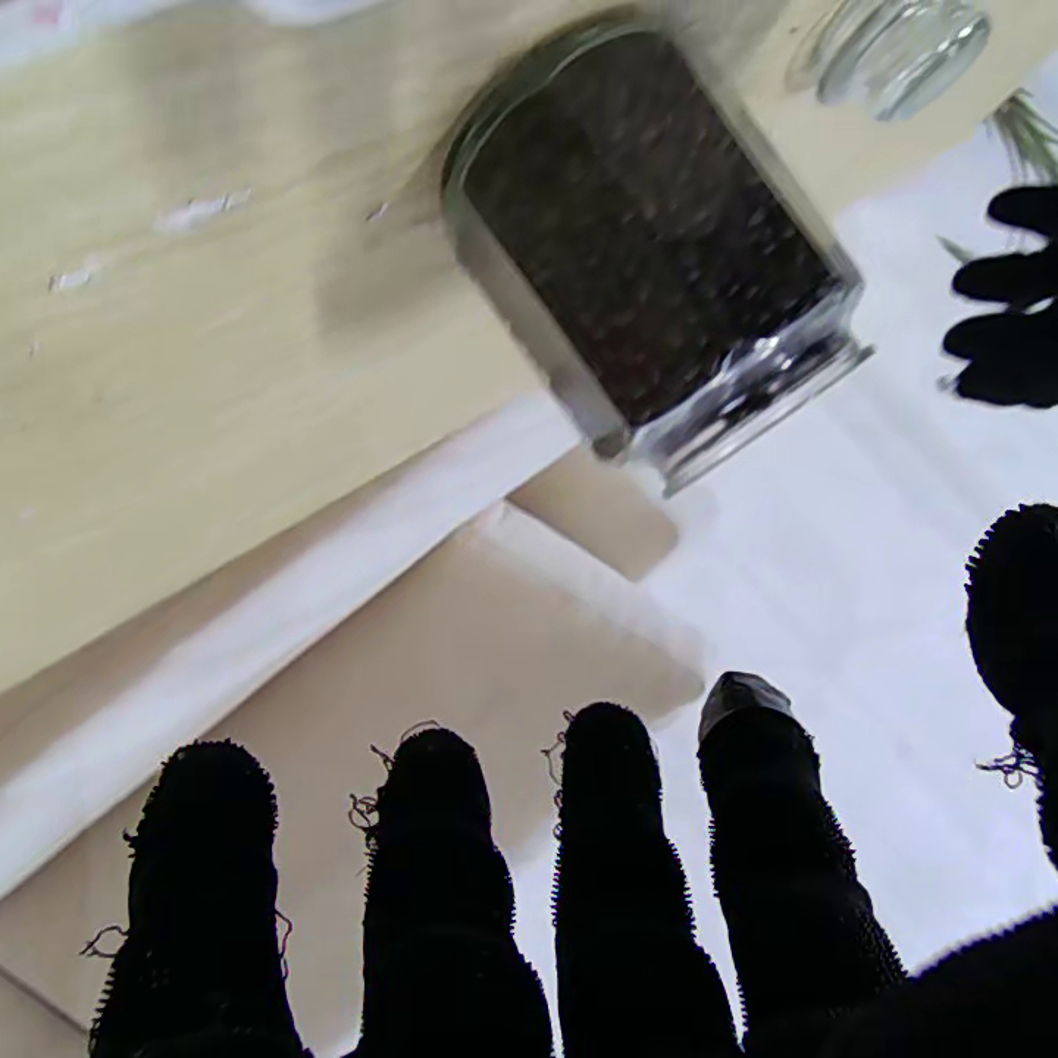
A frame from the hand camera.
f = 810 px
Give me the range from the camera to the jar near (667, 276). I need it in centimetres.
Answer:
Approximately 25.3cm.
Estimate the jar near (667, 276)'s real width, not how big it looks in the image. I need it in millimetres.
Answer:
Approximately 106mm.
